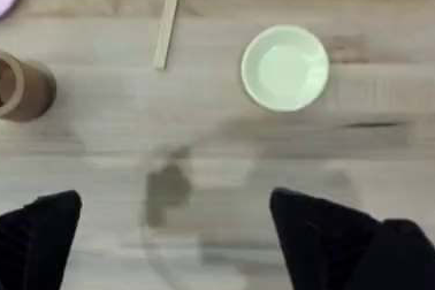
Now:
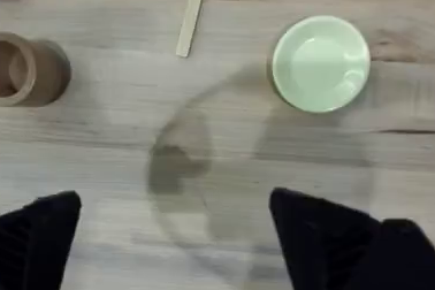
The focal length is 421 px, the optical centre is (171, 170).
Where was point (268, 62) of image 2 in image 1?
[237, 70]
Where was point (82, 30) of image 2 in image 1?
[66, 50]
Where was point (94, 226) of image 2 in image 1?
[85, 231]
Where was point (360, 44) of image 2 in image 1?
[319, 49]
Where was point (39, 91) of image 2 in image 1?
[26, 105]
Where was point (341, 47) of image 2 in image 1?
[301, 53]
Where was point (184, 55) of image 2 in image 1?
[161, 67]
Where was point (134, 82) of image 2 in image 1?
[116, 94]
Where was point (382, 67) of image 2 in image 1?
[340, 68]
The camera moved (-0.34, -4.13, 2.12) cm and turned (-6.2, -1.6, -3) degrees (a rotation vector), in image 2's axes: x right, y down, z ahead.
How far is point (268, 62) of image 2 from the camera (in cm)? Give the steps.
Match in image 1: (237, 70)
Lens distortion: small
Without the rotation = (237, 70) rotated by (6.2, 1.6, 3) degrees = (258, 24)
Disparity in y = 24 - 62 = -38 px
Pixels from centre = 24 - 170 = -146 px
Depth = (focal length * move down - pixels from centre * move ahead) / disparity = (421 * (-4.13) - (-146) * 2.12) / (-38) = (-1738.73 - (-309.52)) / (-38) = -1429.21 / (-38) = 37.6 cm
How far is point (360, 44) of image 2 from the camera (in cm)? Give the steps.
Match in image 1: (319, 49)
Lens distortion: small
Without the rotation = (319, 49) rotated by (6.2, 1.6, 3) degrees = (346, 5)
Disparity in y = 5 - 44 = -39 px
Pixels from centre = 5 - 170 = -165 px
Depth = (focal length * move down - pixels from centre * move ahead) / disparity = (421 * (-4.13) - (-165) * 2.12) / (-39) = (-1738.73 - (-349.8)) / (-39) = -1388.93 / (-39) = 35.6 cm
